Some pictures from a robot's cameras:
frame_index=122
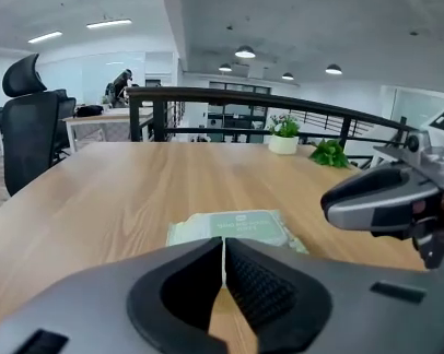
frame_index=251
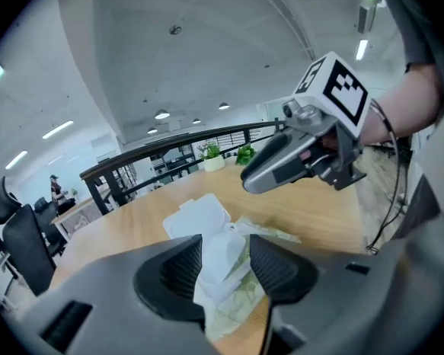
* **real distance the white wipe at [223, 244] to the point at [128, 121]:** 638.9 centimeters
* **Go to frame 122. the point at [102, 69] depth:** 365.7 centimeters
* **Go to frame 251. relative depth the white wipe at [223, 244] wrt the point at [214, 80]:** -389.5 centimeters
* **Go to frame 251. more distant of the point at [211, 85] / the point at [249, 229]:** The point at [211, 85]
